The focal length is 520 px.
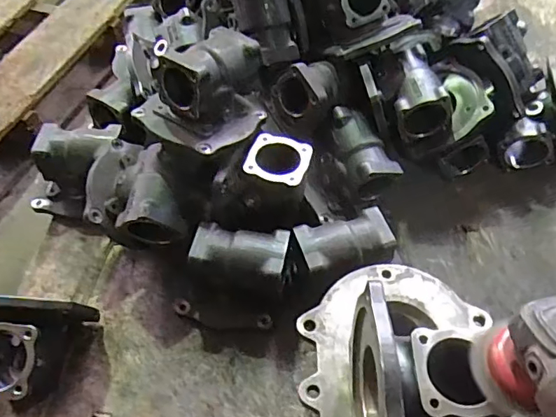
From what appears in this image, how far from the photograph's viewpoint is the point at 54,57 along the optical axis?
1.15m

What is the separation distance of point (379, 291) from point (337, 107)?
421 mm

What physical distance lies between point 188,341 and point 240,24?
1.548 ft

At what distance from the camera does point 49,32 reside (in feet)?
3.95

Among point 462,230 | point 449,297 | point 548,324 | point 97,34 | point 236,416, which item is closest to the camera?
point 548,324

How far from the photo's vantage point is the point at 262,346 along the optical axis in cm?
69.9

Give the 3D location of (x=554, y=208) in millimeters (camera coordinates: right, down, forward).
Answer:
(450, -1, 845)

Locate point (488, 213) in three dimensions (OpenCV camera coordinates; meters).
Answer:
(0.336, 0.008, 0.830)

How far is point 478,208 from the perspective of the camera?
2.791 ft

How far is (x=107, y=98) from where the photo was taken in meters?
0.82

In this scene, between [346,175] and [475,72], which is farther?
[475,72]

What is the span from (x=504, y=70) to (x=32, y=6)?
112.6 centimetres

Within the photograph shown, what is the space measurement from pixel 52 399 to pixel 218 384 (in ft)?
0.69

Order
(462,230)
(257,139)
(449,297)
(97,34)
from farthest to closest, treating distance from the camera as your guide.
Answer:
(97,34) → (462,230) → (257,139) → (449,297)

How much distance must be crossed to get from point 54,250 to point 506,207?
716 mm

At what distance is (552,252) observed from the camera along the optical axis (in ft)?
2.61

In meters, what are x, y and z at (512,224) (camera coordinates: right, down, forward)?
(0.372, 0.025, 0.824)

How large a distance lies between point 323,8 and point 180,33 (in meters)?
0.24

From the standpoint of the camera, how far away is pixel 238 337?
2.316 feet

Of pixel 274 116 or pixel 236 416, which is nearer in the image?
pixel 236 416

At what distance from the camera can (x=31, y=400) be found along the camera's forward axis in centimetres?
64.9

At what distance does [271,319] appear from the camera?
2.338ft

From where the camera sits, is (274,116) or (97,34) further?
(97,34)
